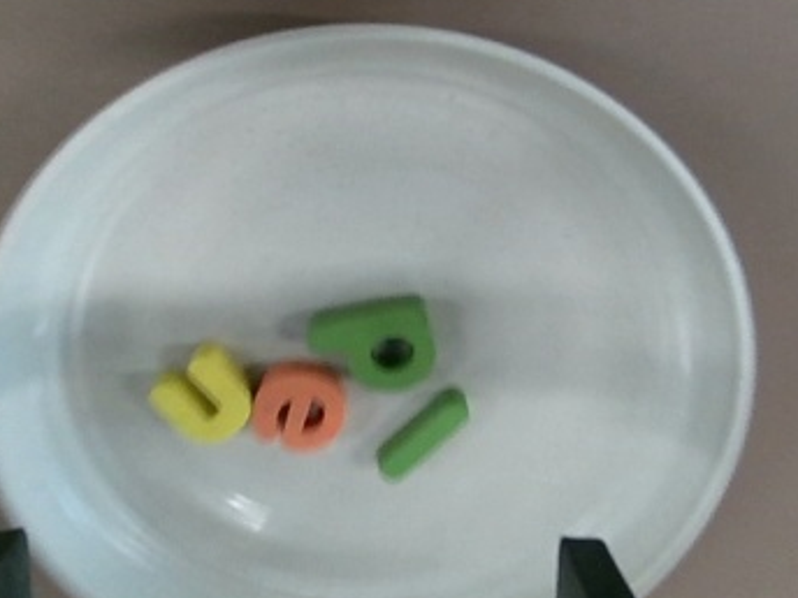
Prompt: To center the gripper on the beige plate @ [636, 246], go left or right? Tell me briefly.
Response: Measured against the claw, the beige plate @ [636, 246] lies right.

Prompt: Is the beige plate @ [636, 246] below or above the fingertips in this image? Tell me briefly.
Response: In the image, the beige plate @ [636, 246] is above the fingertips.

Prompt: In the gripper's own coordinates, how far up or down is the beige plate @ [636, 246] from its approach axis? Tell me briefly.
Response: It's 2 inches up in the gripper's frame.

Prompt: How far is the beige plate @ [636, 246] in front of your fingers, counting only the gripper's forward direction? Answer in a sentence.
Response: For the fingertips to be even with the beige plate @ [636, 246], the arm must advance 3 inches.

